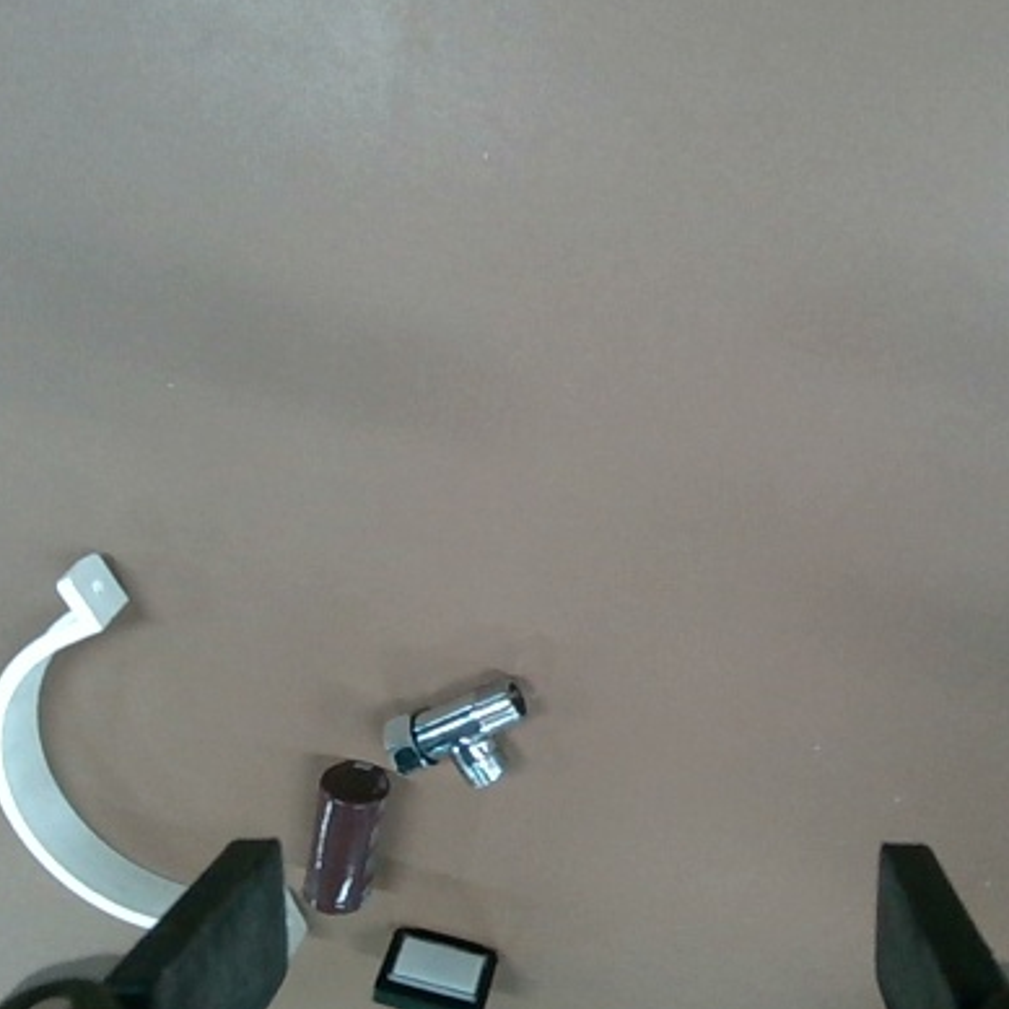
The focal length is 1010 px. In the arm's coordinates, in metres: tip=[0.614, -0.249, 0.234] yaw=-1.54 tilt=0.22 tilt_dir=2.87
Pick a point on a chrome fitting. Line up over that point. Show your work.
Chrome fitting: at (460, 727)
Where the gripper would land: (655, 501)
Offset right in the image: about -0.080 m
Offset up in the image: about -0.092 m
Image right, in the arm's axes = (cos(yaw), sin(yaw)) = (cos(-1.54), sin(-1.54)) = (0.031, -1.000)
Image up, in the arm's axes = (-sin(yaw), cos(yaw)) = (1.000, 0.031)
Move = offset right * image right + offset up * image up = -0.080 * (0.031, -1.000) + (-0.092) * (1.000, 0.031) = (-0.094, 0.077) m
Goal = tip + move = (0.614, -0.249) + (-0.094, 0.077) = (0.520, -0.172) m
Length of the move = sqrt((-0.094)^2 + 0.077^2) = 0.122 m
Lined up already (within 0.02 m)? 0.122 >= 0.02, so no
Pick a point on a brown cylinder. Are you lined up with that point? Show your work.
Brown cylinder: at (346, 833)
Where the gripper would land: (655, 501)
Offset right in the image: about -0.131 m
Offset up in the image: about -0.141 m
Image right, in the arm's axes = (cos(yaw), sin(yaw)) = (cos(-1.54), sin(-1.54)) = (0.031, -1.000)
Image up, in the arm's axes = (-sin(yaw), cos(yaw)) = (1.000, 0.031)
Move = offset right * image right + offset up * image up = -0.131 * (0.031, -1.000) + (-0.141) * (1.000, 0.031) = (-0.145, 0.127) m
Goal = tip + move = (0.614, -0.249) + (-0.145, 0.127) = (0.469, -0.122) m
Length of the move = sqrt((-0.145)^2 + 0.127^2) = 0.193 m
Lined up (within 0.02 m)? 0.193 >= 0.02, so no
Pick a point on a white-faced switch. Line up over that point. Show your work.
White-faced switch: at (434, 979)
Where the gripper would land: (655, 501)
Offset right in the image: about -0.101 m
Offset up in the image: about -0.218 m
Image right, in the arm's axes = (cos(yaw), sin(yaw)) = (cos(-1.54), sin(-1.54)) = (0.031, -1.000)
Image up, in the arm's axes = (-sin(yaw), cos(yaw)) = (1.000, 0.031)
Move = offset right * image right + offset up * image up = -0.101 * (0.031, -1.000) + (-0.218) * (1.000, 0.031) = (-0.221, 0.094) m
Goal = tip + move = (0.614, -0.249) + (-0.221, 0.094) = (0.393, -0.155) m
Length of the move = sqrt((-0.221)^2 + 0.094^2) = 0.240 m
Lined up already (within 0.02 m)? 0.240 >= 0.02, so no
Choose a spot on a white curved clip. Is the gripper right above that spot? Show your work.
White curved clip: at (42, 771)
Where the gripper would land: (655, 501)
Offset right in the image: about -0.280 m
Offset up in the image: about -0.129 m
Image right, in the arm's axes = (cos(yaw), sin(yaw)) = (cos(-1.54), sin(-1.54)) = (0.031, -1.000)
Image up, in the arm's axes = (-sin(yaw), cos(yaw)) = (1.000, 0.031)
Move = offset right * image right + offset up * image up = -0.280 * (0.031, -1.000) + (-0.129) * (1.000, 0.031) = (-0.138, 0.276) m
Goal = tip + move = (0.614, -0.249) + (-0.138, 0.276) = (0.476, 0.027) m
Length of the move = sqrt((-0.138)^2 + 0.276^2) = 0.309 m
Lined up (within 0.02 m)? 0.309 >= 0.02, so no
